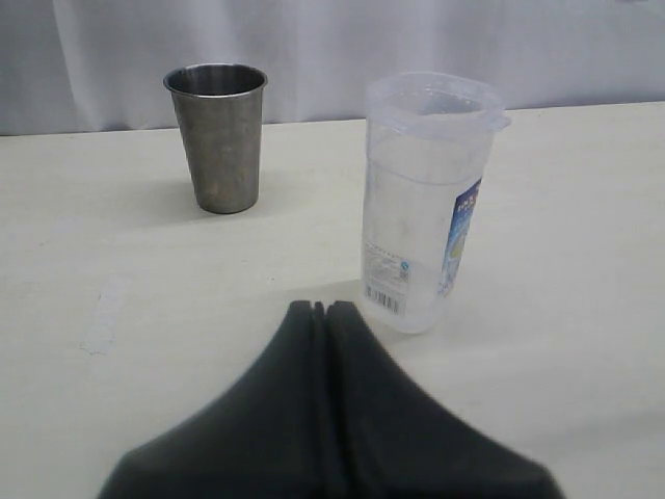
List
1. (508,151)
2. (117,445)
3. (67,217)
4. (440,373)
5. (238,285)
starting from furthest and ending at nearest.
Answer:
(508,151)
(67,217)
(238,285)
(440,373)
(117,445)

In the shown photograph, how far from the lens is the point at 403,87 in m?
0.316

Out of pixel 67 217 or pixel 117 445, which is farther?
pixel 67 217

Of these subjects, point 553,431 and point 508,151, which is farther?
point 508,151

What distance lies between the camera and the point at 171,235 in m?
0.475

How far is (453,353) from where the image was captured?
1.195 feet

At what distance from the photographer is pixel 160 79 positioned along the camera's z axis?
2.055ft

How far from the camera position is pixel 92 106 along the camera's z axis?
63.0cm

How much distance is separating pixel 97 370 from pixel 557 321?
1.093 feet

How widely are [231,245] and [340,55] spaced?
0.324 metres

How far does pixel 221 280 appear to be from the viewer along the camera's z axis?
1.390 ft

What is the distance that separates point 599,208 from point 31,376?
527mm

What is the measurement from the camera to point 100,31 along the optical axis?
1.897ft

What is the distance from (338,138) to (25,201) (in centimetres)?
36.0

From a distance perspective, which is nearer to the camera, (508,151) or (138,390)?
(138,390)

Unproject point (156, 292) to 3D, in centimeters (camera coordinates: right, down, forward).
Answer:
(-13.9, 5.3, 40.8)

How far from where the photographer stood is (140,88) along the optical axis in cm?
62.8

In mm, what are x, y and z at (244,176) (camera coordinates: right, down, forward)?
(-83, -48, 491)

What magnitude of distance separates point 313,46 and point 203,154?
26.1 centimetres

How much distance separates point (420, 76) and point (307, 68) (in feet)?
1.194

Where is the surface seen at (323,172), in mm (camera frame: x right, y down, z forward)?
(-8, -62, 586)

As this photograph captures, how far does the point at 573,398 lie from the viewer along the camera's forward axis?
1.101 feet

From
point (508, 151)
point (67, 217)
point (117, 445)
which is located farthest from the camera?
point (508, 151)
